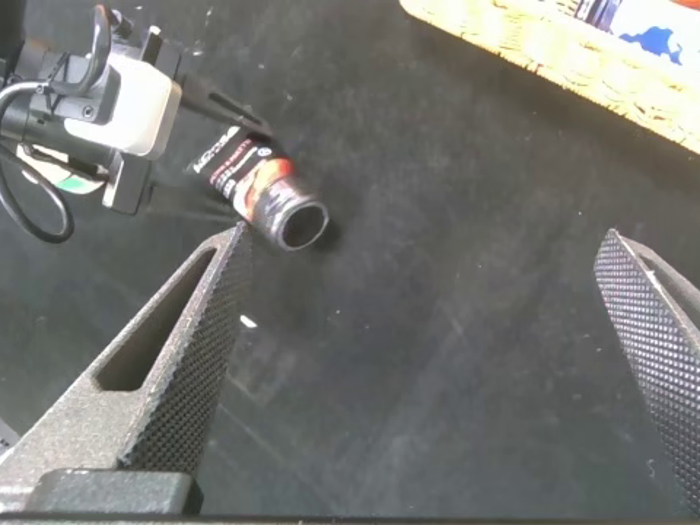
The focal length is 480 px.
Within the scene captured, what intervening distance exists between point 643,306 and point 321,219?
26.0cm

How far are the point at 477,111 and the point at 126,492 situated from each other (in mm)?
334

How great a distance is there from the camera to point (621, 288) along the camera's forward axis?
0.360 ft

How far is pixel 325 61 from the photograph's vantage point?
383 millimetres

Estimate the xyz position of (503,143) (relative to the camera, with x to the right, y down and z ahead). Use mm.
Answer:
(111, -85, 333)

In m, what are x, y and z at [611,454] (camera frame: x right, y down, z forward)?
(0.166, 0.121, 0.284)

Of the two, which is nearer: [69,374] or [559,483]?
[559,483]

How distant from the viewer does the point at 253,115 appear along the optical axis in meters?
0.362

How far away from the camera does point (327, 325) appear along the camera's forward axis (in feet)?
1.152

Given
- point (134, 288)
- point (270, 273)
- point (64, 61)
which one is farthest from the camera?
point (134, 288)

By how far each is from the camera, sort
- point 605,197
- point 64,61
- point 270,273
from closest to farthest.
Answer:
point 64,61 < point 605,197 < point 270,273

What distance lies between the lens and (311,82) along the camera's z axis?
1.260ft

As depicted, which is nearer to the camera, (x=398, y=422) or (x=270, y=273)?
(x=398, y=422)

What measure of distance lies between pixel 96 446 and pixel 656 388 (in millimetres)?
103

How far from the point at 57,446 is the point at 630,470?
1.044ft

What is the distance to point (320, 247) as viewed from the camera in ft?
1.187

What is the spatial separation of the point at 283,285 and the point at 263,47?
0.658 ft

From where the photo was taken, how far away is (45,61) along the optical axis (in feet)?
0.882

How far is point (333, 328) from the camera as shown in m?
0.349

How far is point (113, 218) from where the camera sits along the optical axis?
41.9 centimetres

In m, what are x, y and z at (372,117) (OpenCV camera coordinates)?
(0.018, -0.111, 0.365)

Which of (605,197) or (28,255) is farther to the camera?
(28,255)

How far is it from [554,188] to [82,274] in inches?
15.23
